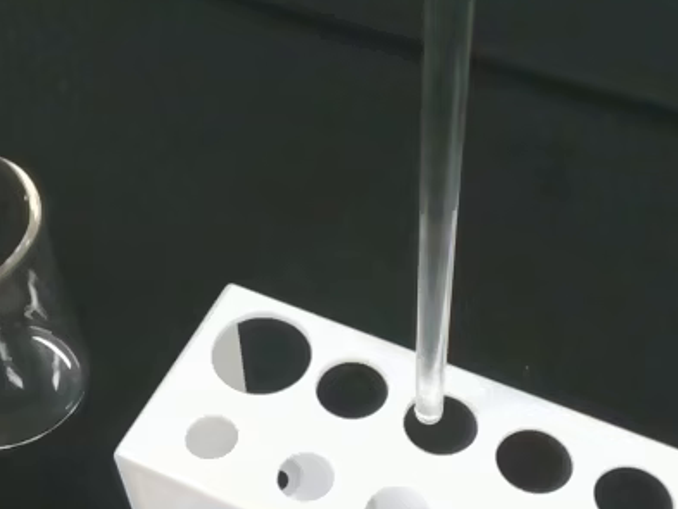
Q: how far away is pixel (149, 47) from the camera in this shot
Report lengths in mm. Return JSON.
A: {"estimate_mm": 560}
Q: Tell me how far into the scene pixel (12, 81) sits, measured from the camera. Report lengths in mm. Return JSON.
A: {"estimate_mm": 542}
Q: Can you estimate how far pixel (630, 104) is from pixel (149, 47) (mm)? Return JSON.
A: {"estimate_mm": 249}
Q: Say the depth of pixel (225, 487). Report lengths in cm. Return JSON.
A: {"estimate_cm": 29.8}
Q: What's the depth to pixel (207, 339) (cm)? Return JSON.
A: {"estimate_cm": 33.3}
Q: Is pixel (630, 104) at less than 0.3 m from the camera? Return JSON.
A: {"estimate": false}
